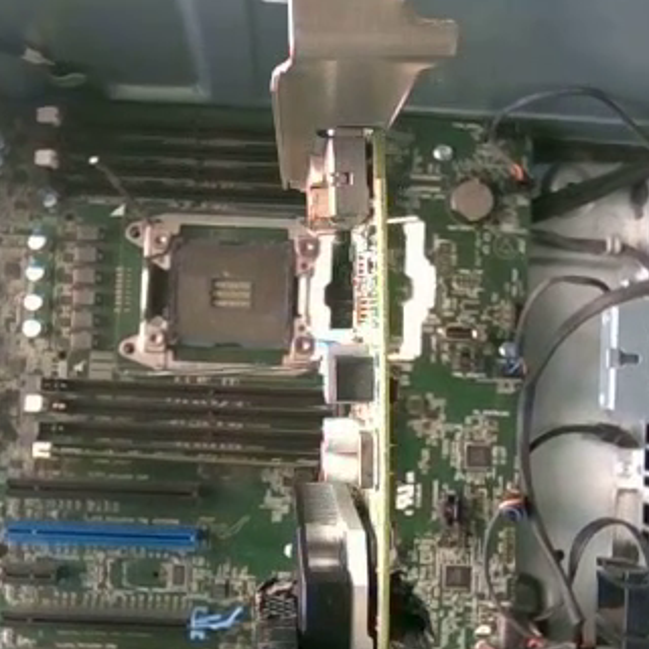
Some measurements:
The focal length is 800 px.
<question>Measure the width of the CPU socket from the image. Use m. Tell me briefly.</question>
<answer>From the image, the width of the CPU socket is estimated at 0.086 m.</answer>
